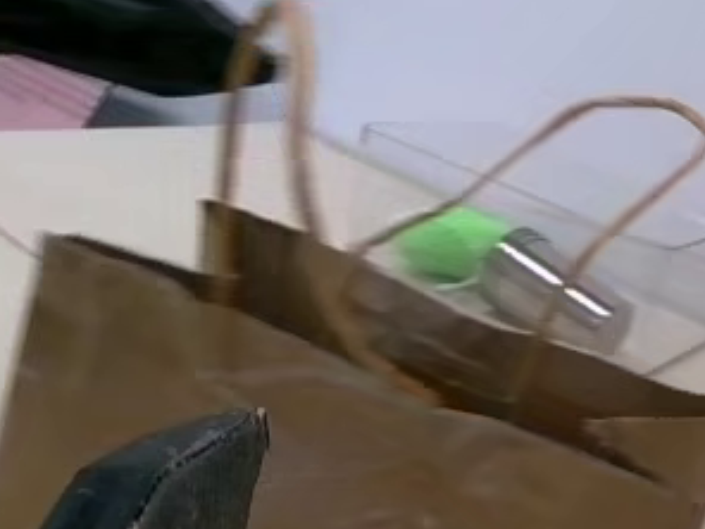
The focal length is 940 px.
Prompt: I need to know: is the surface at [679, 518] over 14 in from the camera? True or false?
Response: false

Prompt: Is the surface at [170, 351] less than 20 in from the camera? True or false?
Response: true

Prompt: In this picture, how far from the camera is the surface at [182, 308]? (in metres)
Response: 0.246 m

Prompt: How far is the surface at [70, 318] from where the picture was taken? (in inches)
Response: 10.4 in

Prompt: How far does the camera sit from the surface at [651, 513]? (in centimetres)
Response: 19.8 cm

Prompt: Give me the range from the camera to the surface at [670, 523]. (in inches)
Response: 7.7 in

